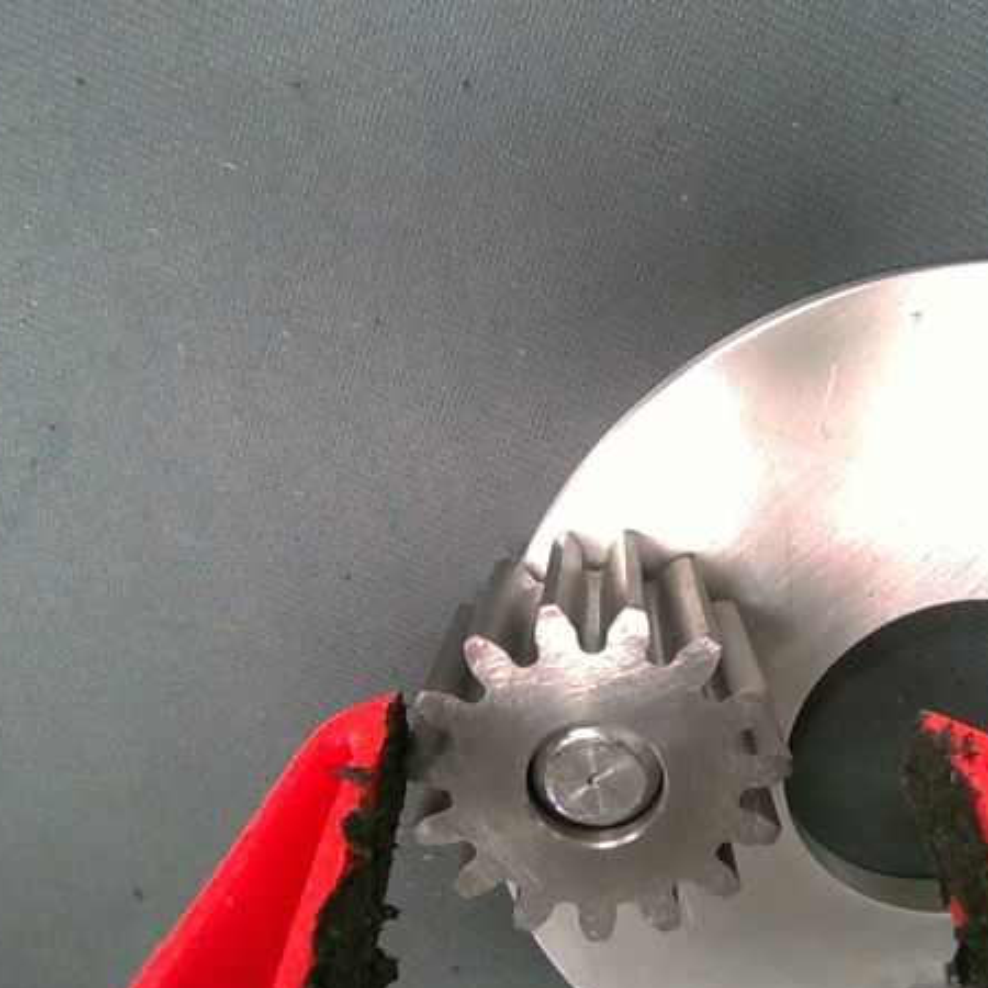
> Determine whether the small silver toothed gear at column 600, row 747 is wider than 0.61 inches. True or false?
True
